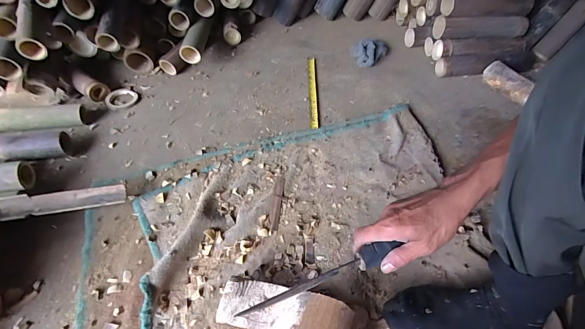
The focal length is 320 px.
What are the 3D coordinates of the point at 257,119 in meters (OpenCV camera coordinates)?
(-0.085, -0.113, 0.811)

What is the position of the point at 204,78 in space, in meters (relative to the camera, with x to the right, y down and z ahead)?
(-0.244, -0.239, 0.911)

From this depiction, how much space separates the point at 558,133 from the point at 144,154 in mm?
727

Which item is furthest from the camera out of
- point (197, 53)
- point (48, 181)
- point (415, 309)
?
point (197, 53)

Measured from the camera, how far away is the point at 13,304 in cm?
53.0

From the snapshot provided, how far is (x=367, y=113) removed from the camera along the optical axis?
0.822 metres

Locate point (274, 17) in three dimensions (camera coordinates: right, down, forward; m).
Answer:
(-0.057, -0.476, 1.057)

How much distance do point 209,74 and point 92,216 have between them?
0.484 metres

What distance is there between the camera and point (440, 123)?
2.632ft

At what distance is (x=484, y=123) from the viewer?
2.625 feet

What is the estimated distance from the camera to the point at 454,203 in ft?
1.313

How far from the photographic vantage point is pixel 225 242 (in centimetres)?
59.3

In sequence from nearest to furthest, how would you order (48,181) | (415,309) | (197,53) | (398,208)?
(398,208), (415,309), (48,181), (197,53)

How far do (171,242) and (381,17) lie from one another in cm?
96.4

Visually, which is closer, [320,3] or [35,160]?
[35,160]

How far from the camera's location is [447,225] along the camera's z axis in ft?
1.305

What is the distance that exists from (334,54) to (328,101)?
0.647 feet

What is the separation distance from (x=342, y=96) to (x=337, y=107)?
4.6 cm

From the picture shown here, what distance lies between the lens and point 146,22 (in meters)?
0.881

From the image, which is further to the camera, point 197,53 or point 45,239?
point 197,53

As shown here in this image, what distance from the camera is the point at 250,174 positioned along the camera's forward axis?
0.696 metres

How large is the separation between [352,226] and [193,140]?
16.35 inches

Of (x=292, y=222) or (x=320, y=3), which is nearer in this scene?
(x=292, y=222)
